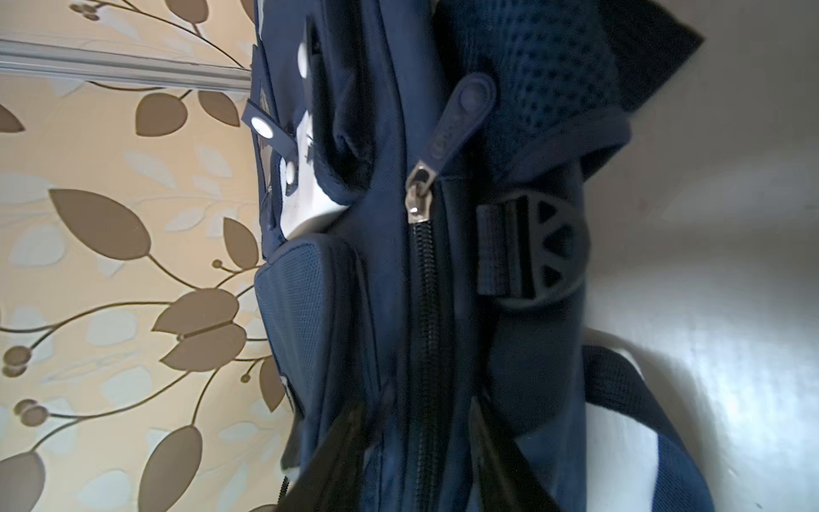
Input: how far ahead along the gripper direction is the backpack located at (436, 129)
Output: 0.033 meters
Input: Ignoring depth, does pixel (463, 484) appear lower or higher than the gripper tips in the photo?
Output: lower
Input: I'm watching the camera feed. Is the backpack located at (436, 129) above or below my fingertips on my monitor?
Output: above
